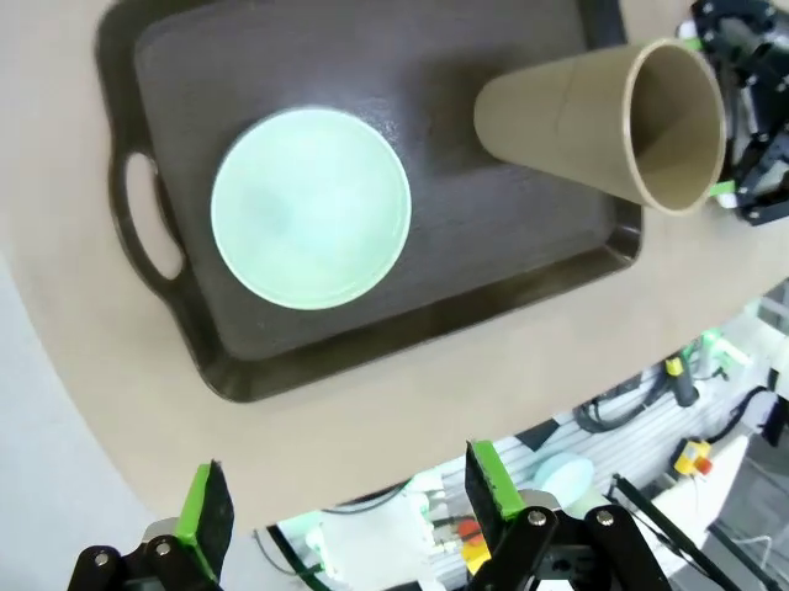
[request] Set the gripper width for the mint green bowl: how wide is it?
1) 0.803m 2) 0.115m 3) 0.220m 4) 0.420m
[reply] 2) 0.115m
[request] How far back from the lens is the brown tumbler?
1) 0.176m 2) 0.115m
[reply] 1) 0.176m
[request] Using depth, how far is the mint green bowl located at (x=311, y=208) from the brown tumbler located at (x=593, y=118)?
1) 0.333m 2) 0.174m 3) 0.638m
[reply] 2) 0.174m
